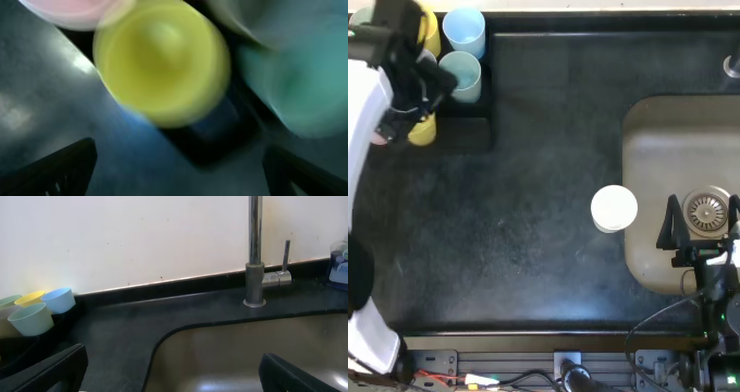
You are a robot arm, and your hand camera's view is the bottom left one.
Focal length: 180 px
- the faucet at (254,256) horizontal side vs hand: Right.
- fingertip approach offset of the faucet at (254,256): 296 millimeters.
